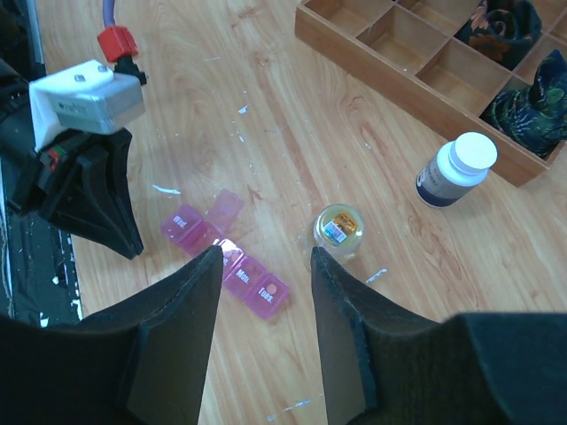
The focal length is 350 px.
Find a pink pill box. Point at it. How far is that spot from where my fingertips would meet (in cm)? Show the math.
Where the fingertips would meet: pixel (265, 255), depth ≈ 14.9 cm
Pink pill box: pixel (262, 291), depth ≈ 33.0 cm
Ahead = object depth - fingertip depth = 33.0 - 14.9 = 18.1 cm
Right of the fingertips ≈ -1.1 cm
Down from the fingertips ≈ 5.8 cm
Straight-line distance = sqrt(ahead^2 + right^2 + down^2) = sqrt(18.1^2 + (-1.1)^2 + 5.8^2) = 19.0 cm
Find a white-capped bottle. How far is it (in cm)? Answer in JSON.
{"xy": [459, 167], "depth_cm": 32.0}
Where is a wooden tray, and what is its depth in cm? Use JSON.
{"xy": [399, 46], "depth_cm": 46.5}
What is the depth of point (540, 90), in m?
0.354
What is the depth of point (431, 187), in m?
0.363
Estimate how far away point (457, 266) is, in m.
0.365
